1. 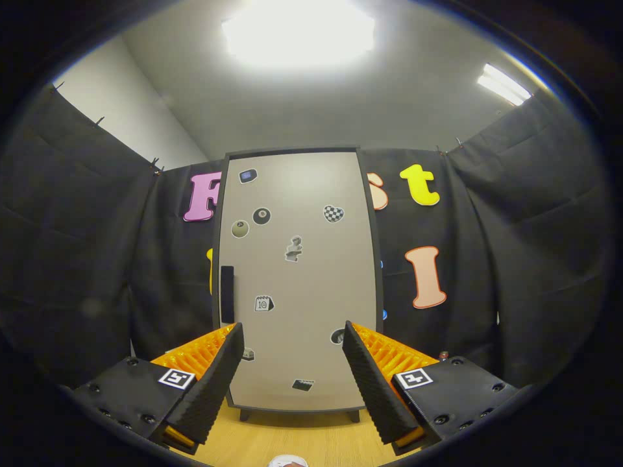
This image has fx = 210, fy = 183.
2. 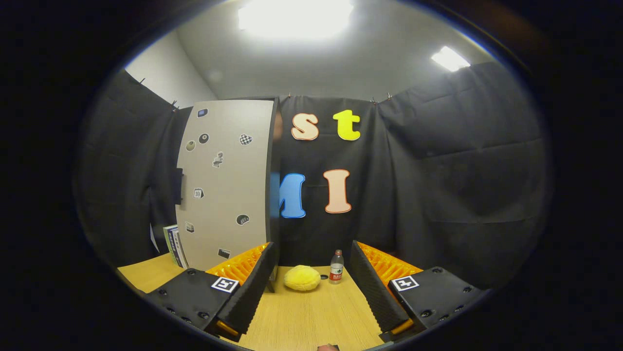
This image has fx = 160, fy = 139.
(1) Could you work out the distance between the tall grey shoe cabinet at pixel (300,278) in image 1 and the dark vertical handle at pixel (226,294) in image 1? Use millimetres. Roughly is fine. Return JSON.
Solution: {"result_mm": 162}
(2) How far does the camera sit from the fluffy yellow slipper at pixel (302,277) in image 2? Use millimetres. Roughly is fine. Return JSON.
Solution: {"result_mm": 571}
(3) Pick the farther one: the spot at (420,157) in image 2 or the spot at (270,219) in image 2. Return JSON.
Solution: {"result": "spot at (420,157) in image 2"}
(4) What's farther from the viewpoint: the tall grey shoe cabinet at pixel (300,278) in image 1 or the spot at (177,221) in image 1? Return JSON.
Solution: {"result": "spot at (177,221) in image 1"}
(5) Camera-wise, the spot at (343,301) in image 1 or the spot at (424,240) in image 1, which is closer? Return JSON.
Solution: {"result": "spot at (343,301) in image 1"}
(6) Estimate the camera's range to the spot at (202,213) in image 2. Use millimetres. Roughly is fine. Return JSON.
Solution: {"result_mm": 390}
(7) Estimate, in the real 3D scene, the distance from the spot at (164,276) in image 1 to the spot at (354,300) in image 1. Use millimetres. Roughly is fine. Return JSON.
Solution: {"result_mm": 906}
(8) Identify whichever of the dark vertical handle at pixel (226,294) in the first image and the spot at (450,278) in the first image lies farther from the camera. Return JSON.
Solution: {"result": "spot at (450,278) in the first image"}
